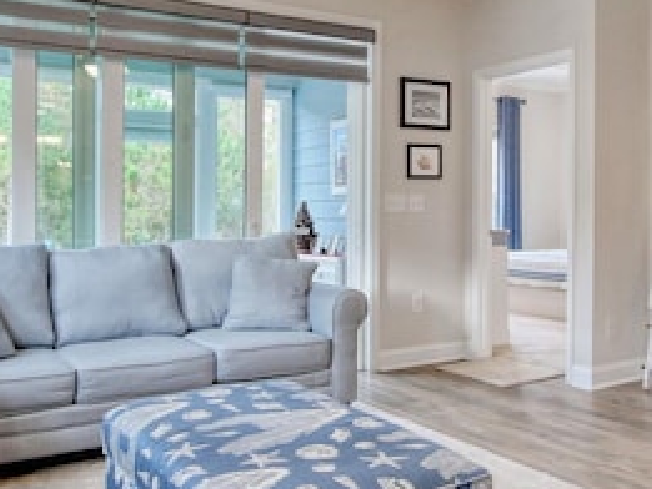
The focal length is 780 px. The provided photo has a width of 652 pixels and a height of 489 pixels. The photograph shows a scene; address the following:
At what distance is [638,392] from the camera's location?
454 cm

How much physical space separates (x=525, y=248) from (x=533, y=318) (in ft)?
7.27

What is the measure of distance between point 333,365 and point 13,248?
5.40ft

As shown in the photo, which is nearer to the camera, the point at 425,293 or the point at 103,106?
the point at 103,106

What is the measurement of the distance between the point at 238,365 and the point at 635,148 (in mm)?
2838

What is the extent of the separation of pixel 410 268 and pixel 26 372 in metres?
2.72

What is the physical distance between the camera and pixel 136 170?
15.3 feet

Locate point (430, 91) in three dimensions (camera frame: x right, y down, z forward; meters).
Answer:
(0.77, -1.11, 5.44)

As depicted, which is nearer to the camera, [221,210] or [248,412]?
[248,412]

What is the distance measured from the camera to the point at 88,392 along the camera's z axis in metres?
3.51

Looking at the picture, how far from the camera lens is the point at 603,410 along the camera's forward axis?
13.7ft

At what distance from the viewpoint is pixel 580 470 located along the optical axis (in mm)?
3250

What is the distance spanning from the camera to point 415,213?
17.8ft

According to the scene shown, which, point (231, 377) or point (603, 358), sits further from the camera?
point (603, 358)

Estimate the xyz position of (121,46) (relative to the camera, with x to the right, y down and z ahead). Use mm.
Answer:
(-1128, -1134, 4501)

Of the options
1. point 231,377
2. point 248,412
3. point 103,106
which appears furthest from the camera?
point 103,106

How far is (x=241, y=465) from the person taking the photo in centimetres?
206

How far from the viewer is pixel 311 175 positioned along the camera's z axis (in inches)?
241

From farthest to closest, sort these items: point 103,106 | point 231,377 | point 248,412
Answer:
point 103,106 > point 231,377 > point 248,412

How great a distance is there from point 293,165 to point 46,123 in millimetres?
1720

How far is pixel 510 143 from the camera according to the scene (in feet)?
30.5

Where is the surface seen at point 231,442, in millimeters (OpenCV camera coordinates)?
(-244, 536, 2234)

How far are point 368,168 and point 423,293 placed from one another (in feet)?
3.22
